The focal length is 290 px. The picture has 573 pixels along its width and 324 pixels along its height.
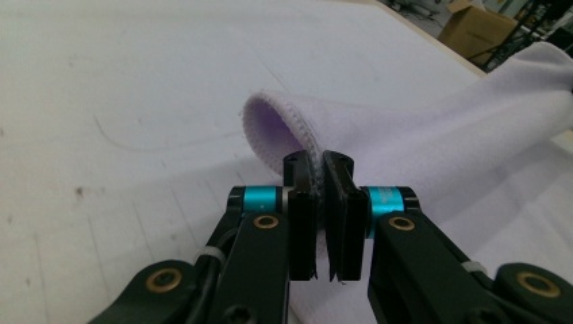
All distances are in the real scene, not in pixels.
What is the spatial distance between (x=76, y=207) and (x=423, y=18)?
140.97 inches

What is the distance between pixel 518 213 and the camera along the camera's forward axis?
0.762 ft

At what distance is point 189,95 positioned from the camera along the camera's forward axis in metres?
0.216

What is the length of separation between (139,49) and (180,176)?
0.442 ft

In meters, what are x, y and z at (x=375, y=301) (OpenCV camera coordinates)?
(0.023, 0.036, 0.074)

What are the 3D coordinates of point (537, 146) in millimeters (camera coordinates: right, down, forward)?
(277, -17, 322)

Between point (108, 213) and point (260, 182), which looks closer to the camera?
point (108, 213)

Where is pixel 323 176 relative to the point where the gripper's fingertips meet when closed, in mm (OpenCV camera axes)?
(3, -3, -12)

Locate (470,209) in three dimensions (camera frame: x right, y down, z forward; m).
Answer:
(0.139, 0.036, 0.219)

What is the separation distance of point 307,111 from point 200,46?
18.1 cm

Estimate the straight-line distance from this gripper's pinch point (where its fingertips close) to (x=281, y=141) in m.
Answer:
0.054

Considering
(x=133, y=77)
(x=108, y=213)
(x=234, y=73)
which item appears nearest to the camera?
(x=108, y=213)

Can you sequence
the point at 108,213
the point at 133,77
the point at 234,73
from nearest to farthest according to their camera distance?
the point at 108,213, the point at 133,77, the point at 234,73

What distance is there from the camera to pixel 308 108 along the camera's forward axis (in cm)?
13.1

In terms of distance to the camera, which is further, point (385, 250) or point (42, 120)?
point (42, 120)

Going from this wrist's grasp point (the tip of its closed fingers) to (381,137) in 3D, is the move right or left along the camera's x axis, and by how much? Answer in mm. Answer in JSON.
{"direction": "right", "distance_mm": 52}

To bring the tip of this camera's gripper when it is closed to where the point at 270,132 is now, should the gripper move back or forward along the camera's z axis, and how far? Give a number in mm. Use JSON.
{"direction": "forward", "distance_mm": 49}

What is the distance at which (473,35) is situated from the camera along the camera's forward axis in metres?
2.312

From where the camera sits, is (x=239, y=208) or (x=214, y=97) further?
(x=214, y=97)

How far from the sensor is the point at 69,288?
0.383 feet

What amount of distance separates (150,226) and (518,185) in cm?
29.6

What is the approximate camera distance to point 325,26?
381 mm

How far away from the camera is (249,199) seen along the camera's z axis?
86 millimetres

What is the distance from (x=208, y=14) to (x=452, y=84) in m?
0.306

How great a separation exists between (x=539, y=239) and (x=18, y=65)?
0.383 metres

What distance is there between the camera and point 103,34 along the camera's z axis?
23.6 centimetres

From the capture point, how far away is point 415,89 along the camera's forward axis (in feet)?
1.081
